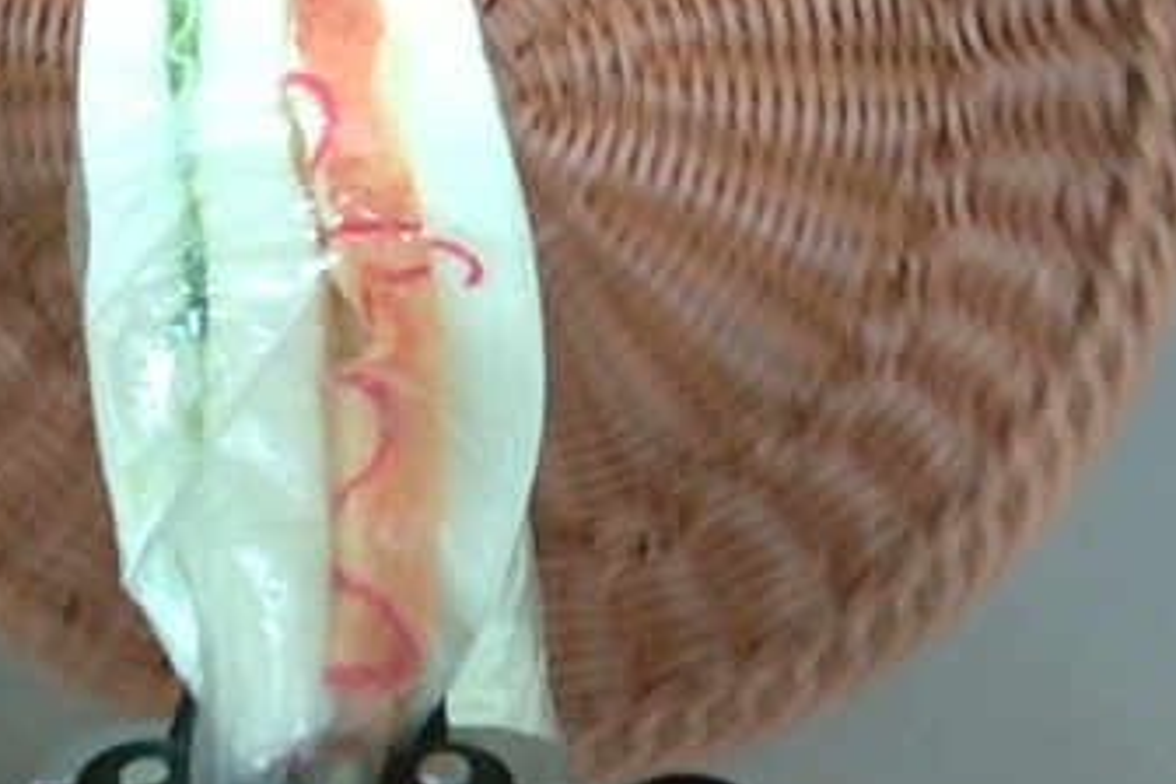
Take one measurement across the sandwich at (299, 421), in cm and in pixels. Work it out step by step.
Real span ≈ 5.4 cm
Edges: (104, 457), (545, 376)
Apparent span = sqrt((545 - 104)^2 + (457 - 376)^2) = 448 px
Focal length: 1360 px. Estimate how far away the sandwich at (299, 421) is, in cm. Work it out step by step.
Distance = focal length * real span / apparent span = 1360 * 5.4 / 448 = 16.4 cm
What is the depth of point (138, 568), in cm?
15.7
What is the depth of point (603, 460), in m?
0.31
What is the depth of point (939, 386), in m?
0.28
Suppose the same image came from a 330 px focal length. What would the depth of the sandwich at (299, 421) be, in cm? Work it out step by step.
Distance = focal length * real span / apparent span = 330 * 5.4 / 448 = 4.0 cm
